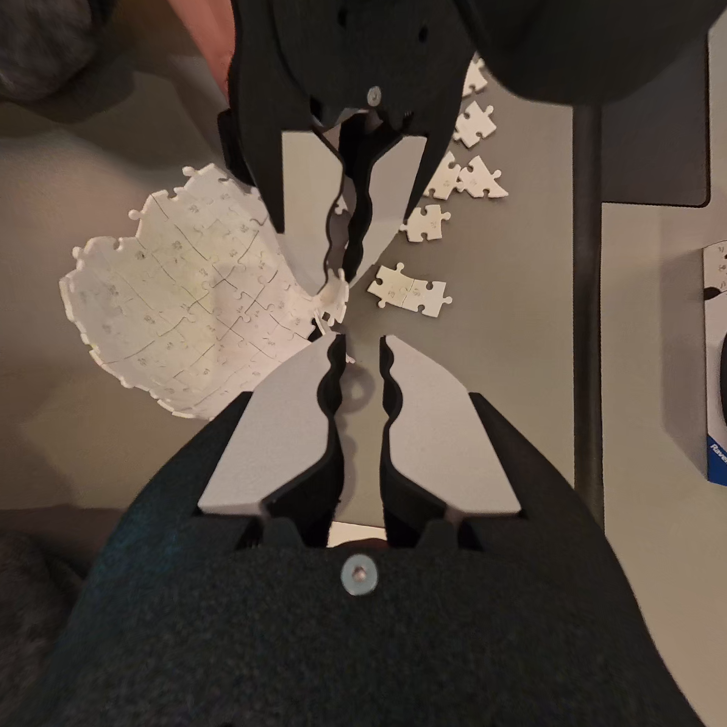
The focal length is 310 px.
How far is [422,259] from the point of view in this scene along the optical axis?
0.244m

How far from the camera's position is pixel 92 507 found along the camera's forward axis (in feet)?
0.733

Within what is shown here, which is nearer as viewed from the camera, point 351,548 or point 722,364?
point 351,548

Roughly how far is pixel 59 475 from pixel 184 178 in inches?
9.51

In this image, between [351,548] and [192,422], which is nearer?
[351,548]

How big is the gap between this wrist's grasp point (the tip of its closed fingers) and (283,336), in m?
0.106

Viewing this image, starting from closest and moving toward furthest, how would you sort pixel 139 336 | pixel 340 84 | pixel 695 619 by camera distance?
pixel 340 84 < pixel 139 336 < pixel 695 619

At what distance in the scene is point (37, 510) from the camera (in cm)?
22.1

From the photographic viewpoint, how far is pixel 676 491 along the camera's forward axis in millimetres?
244

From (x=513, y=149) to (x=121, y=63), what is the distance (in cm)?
31.8

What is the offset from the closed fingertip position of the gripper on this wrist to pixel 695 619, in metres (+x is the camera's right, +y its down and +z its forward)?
(0.262, 0.212, 0.097)

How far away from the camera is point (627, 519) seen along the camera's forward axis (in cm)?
24.1

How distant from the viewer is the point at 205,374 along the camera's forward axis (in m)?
0.203

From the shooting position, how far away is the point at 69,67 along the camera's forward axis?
0.211 metres

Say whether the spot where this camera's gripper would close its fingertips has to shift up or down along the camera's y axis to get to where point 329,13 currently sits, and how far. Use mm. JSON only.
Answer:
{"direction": "up", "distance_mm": 92}

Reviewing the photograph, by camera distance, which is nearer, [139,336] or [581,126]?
[139,336]

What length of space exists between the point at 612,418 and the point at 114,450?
0.385m

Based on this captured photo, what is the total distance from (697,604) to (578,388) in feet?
0.634

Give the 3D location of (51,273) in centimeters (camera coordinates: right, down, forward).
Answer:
(-23.5, -6.7, 22.9)

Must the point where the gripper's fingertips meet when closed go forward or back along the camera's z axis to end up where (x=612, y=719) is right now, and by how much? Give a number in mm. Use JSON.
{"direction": "back", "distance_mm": 106}

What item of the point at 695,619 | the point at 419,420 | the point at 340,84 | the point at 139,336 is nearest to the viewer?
the point at 419,420

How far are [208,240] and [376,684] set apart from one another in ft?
0.742

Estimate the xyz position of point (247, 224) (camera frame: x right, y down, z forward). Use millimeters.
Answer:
(-75, -90, 197)

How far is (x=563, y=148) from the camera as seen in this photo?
252 mm

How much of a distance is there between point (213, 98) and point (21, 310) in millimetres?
219

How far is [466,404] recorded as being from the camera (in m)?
0.090

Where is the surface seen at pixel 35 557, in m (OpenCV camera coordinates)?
(-0.226, 0.134, 0.210)
